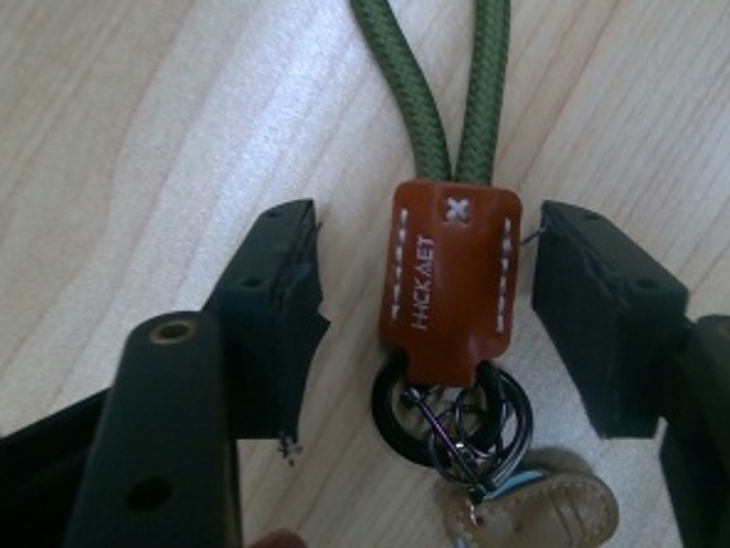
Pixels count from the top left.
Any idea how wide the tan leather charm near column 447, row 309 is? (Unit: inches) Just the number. 1.0
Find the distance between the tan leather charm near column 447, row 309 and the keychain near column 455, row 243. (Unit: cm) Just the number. 1.3
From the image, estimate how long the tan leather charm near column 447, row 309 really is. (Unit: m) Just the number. 0.039
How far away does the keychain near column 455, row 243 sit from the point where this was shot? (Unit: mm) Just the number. 102
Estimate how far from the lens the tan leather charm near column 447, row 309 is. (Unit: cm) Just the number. 10.4
